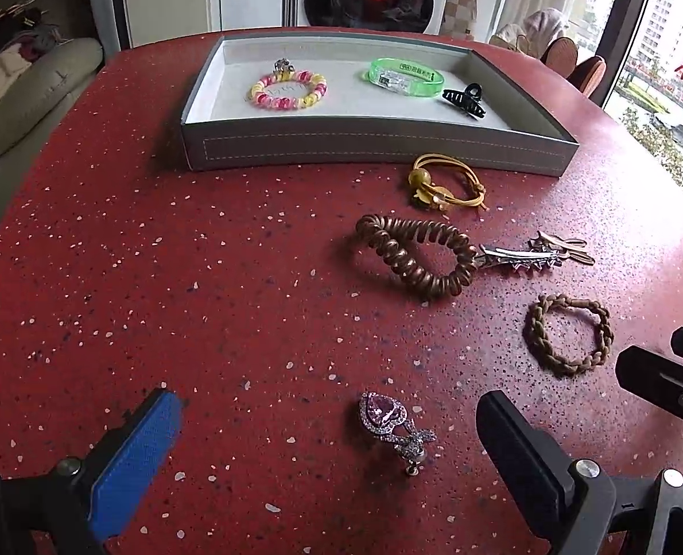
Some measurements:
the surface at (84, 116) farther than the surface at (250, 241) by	85 mm
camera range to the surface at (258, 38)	304 mm
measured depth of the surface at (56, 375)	120 mm
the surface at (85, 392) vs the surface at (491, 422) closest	The surface at (491, 422)
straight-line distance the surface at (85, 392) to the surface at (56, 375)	21 mm
